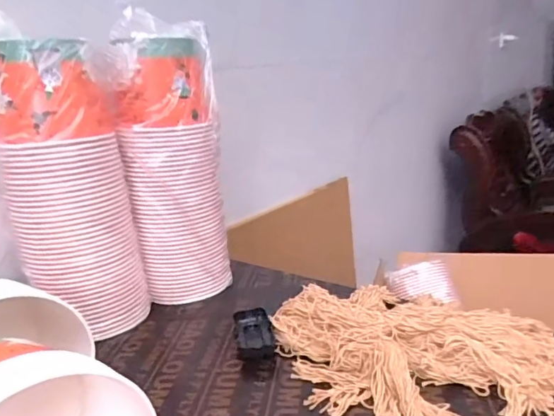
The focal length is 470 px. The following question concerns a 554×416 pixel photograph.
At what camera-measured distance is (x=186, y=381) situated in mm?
597

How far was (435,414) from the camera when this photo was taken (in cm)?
47.2

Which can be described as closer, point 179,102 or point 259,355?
point 259,355

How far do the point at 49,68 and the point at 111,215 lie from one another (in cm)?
22.9

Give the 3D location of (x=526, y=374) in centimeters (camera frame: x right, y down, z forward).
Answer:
(28.1, 18.8, 51.2)

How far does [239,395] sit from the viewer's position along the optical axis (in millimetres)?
561

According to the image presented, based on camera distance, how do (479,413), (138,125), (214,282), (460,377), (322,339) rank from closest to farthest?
(479,413)
(460,377)
(322,339)
(138,125)
(214,282)

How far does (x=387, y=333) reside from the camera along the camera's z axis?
575mm

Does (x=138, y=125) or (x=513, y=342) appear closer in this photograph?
(x=513, y=342)

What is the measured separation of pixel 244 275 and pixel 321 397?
387 mm

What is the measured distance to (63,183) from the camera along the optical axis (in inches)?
27.24

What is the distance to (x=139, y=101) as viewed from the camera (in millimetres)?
727

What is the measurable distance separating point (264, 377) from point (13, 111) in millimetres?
483

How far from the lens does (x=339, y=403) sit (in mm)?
521

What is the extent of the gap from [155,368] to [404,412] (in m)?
0.333

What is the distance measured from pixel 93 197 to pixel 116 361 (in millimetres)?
249

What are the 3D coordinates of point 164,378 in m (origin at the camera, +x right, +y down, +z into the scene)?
(-0.146, 0.222, 0.608)

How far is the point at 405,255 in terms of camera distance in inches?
52.33

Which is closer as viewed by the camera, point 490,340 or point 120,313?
point 490,340

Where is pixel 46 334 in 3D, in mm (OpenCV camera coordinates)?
(-291, 161, 597)

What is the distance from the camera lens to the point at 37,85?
635 millimetres

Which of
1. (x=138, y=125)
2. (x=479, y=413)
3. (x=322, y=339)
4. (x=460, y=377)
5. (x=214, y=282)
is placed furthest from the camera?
(x=214, y=282)

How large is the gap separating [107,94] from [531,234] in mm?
2061
